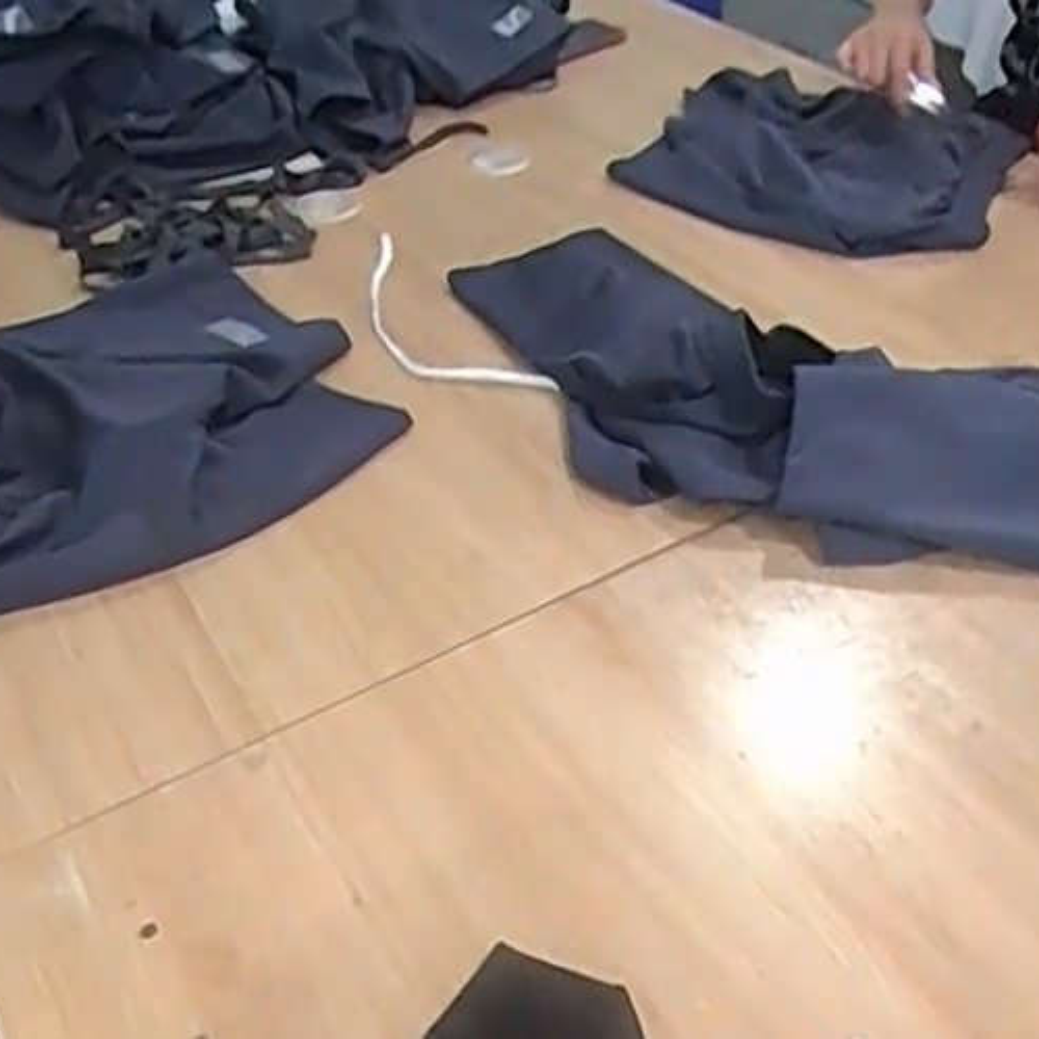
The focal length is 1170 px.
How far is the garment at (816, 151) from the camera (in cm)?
123.4
